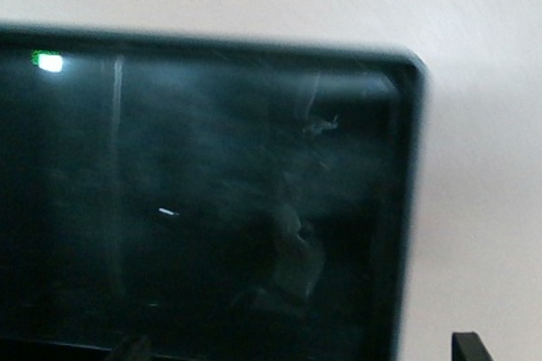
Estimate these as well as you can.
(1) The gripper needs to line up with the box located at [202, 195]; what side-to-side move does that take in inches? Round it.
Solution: That's 3 inches to the left.
